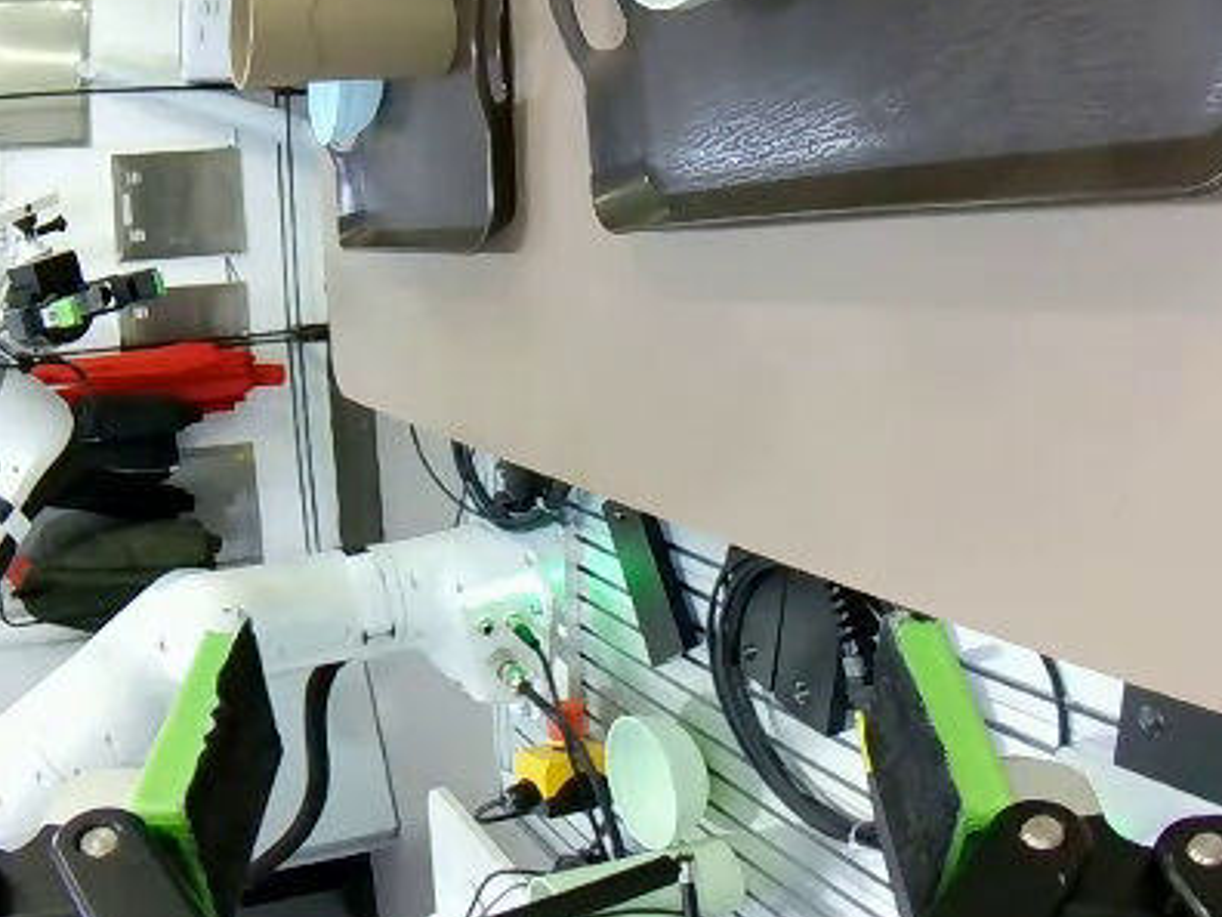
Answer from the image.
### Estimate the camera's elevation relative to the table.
0.320 m

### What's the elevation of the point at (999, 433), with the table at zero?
0.000 m

